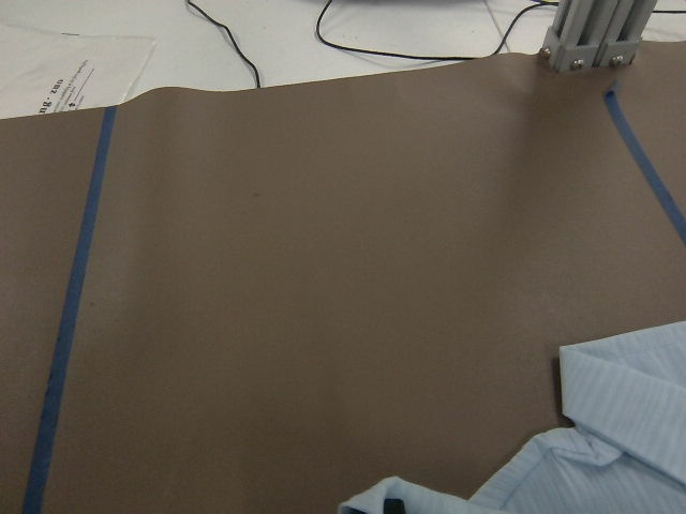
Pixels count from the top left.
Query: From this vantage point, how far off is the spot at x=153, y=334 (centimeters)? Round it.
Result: 30 cm.
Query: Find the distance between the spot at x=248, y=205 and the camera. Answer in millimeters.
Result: 353 mm.
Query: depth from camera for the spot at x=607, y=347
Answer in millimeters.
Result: 283 mm.
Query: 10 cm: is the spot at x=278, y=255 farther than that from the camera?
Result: Yep.
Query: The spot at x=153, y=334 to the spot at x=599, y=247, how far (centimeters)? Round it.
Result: 28 cm.
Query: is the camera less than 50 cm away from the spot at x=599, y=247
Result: Yep.
